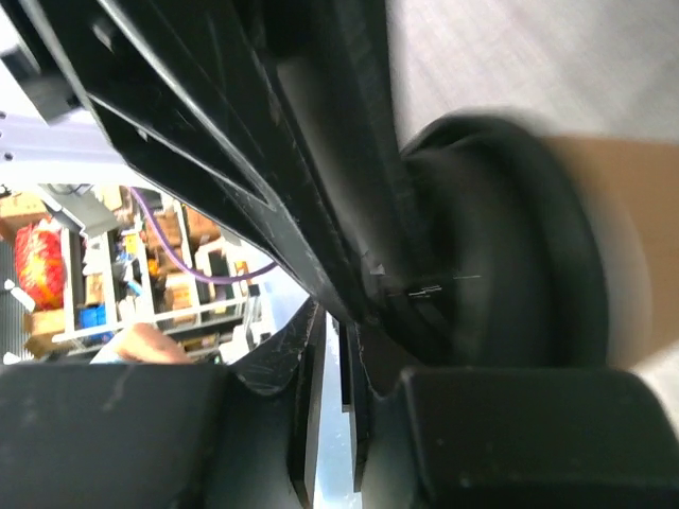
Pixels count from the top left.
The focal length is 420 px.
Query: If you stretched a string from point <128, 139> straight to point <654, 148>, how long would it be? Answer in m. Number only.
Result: 0.173
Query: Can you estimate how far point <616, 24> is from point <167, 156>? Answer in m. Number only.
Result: 0.166
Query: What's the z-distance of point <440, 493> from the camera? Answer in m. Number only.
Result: 0.034
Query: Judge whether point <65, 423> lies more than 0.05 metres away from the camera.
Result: no
